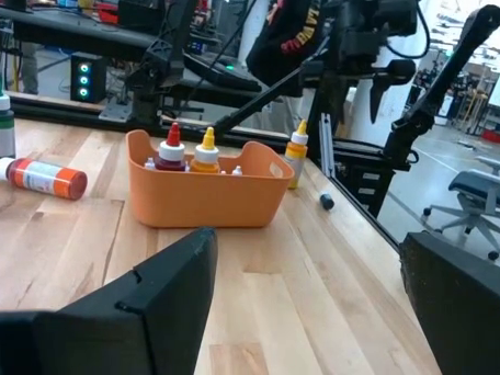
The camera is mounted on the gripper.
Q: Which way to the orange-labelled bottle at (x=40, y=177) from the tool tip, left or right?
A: The side of the gripper that the orange-labelled bottle at (x=40, y=177) is on is the left.
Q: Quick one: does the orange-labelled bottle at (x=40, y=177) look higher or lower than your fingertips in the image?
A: The orange-labelled bottle at (x=40, y=177) is higher in the image.
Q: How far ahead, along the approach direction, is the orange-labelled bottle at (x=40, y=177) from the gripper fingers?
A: Measured along the approach axis, the fingertips are short of the orange-labelled bottle at (x=40, y=177) by 30.5 centimetres.
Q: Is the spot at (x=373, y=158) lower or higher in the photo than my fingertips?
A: In the photo, the spot at (x=373, y=158) appears higher than the fingertips.
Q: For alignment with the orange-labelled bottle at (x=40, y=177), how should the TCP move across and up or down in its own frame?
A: The sideways and vertical offset from the gripper's axis to the orange-labelled bottle at (x=40, y=177) is 30.3 centimetres left and 8.6 centimetres down.
